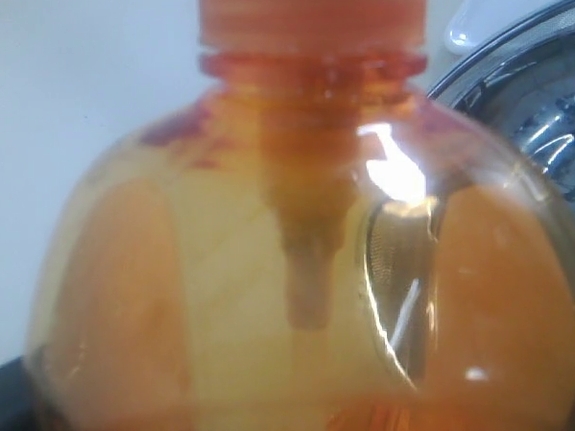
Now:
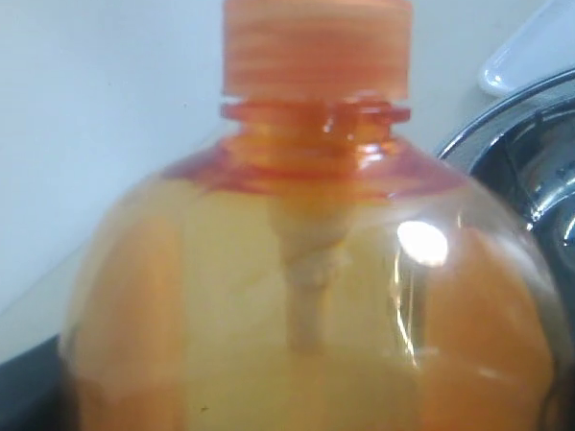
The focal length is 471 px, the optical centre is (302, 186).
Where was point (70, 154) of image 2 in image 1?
[62, 190]
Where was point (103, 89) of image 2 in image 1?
[81, 122]
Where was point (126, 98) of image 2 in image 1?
[106, 126]
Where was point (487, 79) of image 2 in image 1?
[452, 38]
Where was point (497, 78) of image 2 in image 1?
[462, 36]
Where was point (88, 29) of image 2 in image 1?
[55, 65]
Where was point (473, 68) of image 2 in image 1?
[441, 32]
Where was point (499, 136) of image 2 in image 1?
[462, 99]
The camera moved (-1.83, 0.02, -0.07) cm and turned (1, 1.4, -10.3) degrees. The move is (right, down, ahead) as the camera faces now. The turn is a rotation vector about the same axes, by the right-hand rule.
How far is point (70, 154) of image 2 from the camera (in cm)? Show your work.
Same point in image 1: (62, 190)
Lens distortion: small
Without the rotation = (62, 190) rotated by (-1, -1.4, 10.3) degrees = (50, 154)
Disparity in x = 50 - 70 = -20 px
Pixels from centre = 50 - 302 = -252 px
Depth = (focal length * move right - pixels from centre * move ahead) / disparity = (471 * (-1.83) - (-252) * (-0.07)) / (-20) = (-861.93 - 17.64) / (-20) = -879.57 / (-20) = 44.0 cm
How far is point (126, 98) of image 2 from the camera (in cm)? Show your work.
Same point in image 1: (106, 126)
Lens distortion: small
Without the rotation = (106, 126) rotated by (-1, -1.4, 10.3) degrees = (106, 98)
Disparity in x = 106 - 126 = -20 px
Pixels from centre = 106 - 302 = -196 px
Depth = (focal length * move right - pixels from centre * move ahead) / disparity = (471 * (-1.83) - (-196) * (-0.07)) / (-20) = (-861.93 - 13.72) / (-20) = -875.65 / (-20) = 43.8 cm
